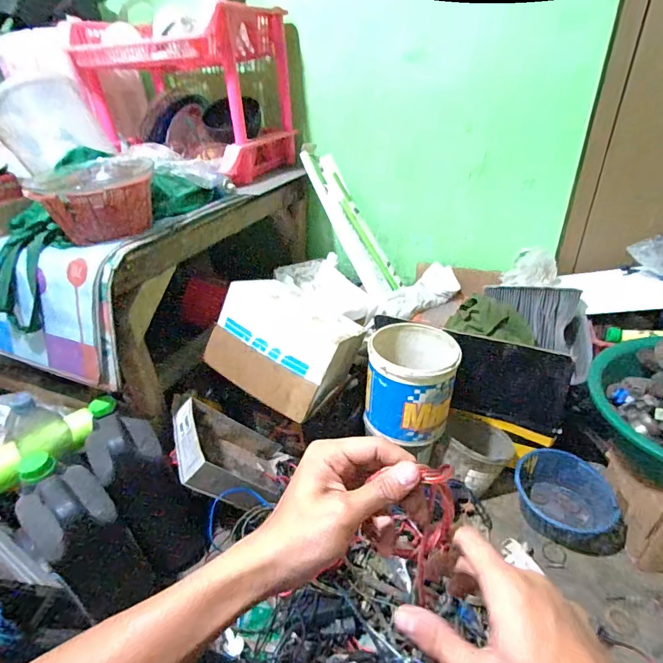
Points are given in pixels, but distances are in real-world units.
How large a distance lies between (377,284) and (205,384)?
0.529m

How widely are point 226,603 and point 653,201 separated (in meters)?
1.155

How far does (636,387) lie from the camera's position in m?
0.778

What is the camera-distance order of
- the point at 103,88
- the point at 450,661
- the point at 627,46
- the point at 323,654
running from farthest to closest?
the point at 103,88, the point at 627,46, the point at 323,654, the point at 450,661

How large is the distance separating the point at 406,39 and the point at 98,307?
2.686 ft

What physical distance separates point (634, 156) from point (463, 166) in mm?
361

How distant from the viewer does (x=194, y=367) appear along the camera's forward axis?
0.952m

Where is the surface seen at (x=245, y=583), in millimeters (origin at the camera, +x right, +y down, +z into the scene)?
(-54, 158, 256)

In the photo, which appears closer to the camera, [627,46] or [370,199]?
[627,46]

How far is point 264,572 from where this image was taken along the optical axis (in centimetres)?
25.7

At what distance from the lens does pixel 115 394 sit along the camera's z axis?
0.752 meters

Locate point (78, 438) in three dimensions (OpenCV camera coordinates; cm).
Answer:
(-49.7, 21.1, 79.9)

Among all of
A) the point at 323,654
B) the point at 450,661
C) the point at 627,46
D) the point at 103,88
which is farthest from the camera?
the point at 103,88

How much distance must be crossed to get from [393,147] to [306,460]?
928 millimetres

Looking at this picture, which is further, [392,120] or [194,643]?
[392,120]

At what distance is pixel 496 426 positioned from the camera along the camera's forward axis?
0.923 m

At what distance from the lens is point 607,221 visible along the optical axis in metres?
0.990

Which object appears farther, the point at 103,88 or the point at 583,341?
the point at 103,88

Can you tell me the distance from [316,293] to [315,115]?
47.7 centimetres

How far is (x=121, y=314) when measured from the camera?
708 mm

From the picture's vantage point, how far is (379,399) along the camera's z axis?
81.3 centimetres

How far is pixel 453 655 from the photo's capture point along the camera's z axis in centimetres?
23.7

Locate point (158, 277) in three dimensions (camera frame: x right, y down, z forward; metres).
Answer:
(-0.325, -0.102, 0.765)
